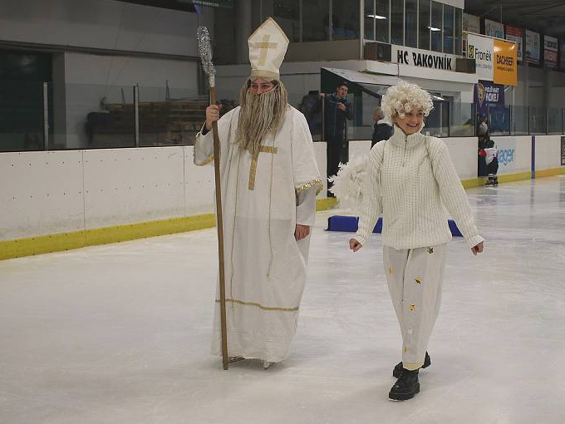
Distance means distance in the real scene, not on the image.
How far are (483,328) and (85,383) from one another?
260cm

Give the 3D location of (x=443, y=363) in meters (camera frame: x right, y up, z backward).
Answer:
(0.89, -0.84, -4.95)

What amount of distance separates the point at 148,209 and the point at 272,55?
6156 mm

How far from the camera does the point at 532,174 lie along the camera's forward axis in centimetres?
2215

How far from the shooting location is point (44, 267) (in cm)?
846

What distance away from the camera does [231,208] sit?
4887mm

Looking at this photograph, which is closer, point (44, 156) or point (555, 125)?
point (44, 156)

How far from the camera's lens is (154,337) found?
18.4 feet

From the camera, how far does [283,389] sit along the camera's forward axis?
14.7 ft

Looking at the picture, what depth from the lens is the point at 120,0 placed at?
56.8 ft

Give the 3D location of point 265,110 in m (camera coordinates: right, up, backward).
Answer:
(-0.09, 0.54, -4.80)

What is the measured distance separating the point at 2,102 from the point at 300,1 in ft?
44.3

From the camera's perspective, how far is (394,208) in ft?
14.4

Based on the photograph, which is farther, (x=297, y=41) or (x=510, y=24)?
(x=510, y=24)

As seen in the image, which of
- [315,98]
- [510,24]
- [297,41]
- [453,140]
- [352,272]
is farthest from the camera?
[510,24]

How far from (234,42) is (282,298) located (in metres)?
17.4

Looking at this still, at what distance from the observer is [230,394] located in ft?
14.4

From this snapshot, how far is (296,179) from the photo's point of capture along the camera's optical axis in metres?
4.77

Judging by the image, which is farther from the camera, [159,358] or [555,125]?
[555,125]

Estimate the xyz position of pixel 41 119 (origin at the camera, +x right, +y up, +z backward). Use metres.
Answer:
(-2.57, 0.99, -9.56)

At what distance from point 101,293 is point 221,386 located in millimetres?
2807

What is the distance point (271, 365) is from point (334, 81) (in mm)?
14509

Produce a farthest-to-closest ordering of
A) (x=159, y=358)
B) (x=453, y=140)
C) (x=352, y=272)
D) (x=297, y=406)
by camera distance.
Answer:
(x=453, y=140)
(x=352, y=272)
(x=159, y=358)
(x=297, y=406)
